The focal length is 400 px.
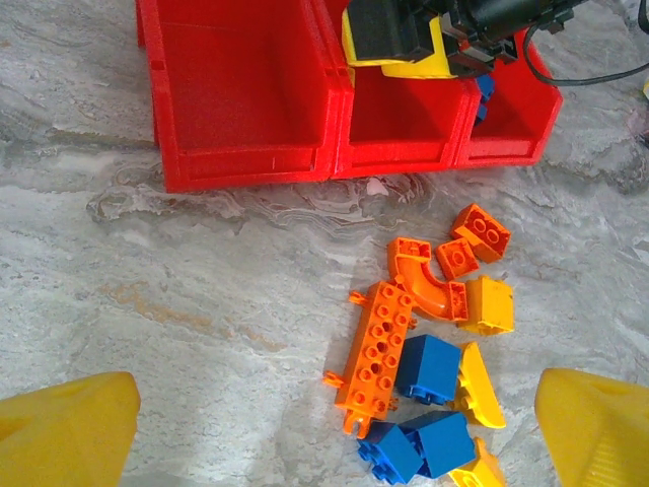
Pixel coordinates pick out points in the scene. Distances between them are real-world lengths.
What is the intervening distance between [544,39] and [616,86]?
141mm

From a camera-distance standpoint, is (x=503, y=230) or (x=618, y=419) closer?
(x=618, y=419)

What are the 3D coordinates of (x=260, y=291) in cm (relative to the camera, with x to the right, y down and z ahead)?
(-5.0, 3.4, 28.8)

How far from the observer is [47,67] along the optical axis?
0.286 meters

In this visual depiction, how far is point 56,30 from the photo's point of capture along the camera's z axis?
0.978ft

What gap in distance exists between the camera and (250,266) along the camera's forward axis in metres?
0.292

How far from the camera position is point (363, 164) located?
31.4 cm

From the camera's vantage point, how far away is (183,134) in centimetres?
30.4

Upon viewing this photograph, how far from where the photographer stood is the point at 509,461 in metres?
0.315

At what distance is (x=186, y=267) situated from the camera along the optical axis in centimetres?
27.4

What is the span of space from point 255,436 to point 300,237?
14.4 centimetres

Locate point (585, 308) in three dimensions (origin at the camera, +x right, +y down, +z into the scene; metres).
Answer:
(0.264, 0.067, 0.406)

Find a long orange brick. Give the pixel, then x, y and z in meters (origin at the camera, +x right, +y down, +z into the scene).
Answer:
(380, 350), at (0.038, 0.078, 0.291)

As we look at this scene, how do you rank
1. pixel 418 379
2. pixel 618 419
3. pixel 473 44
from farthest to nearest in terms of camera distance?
pixel 418 379 > pixel 473 44 > pixel 618 419

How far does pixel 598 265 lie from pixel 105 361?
48.1 centimetres

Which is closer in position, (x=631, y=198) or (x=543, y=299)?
(x=543, y=299)

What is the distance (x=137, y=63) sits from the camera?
31.4 cm

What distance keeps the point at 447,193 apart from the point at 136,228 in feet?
0.911
